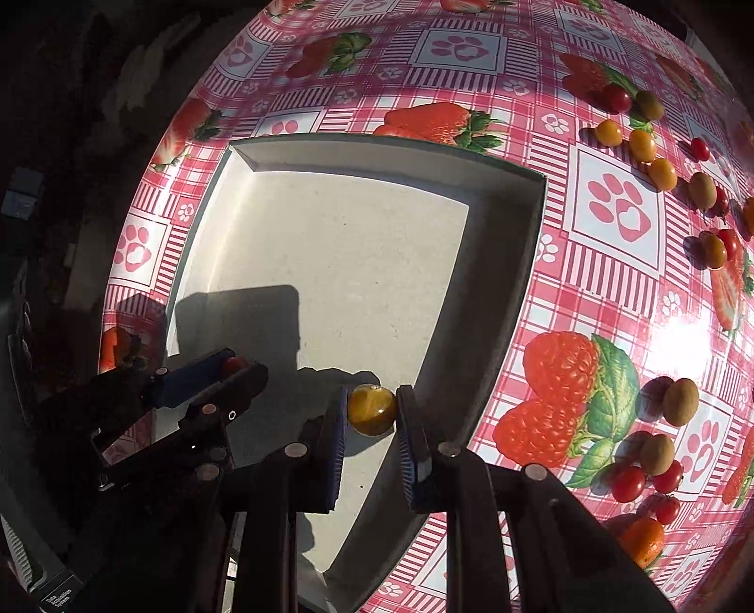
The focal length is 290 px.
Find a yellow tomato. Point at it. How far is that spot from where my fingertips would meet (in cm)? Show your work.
Where the fingertips would meet: at (372, 401), depth ≈ 12.9 cm
Yellow tomato: at (371, 409), depth ≈ 11.0 cm
Forward = object depth − fingertip depth = 11.0 − 12.9 = -1.9 cm
Right of the fingertips ≈ 0.0 cm
Down from the fingertips ≈ -0.2 cm
Distance = √(forward² + right² + down²) = √((-1.9)² + 0.0² + (-0.2)²) = 1.9 cm
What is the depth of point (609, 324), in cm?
11.7
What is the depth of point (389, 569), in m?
0.129
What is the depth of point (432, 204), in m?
0.152
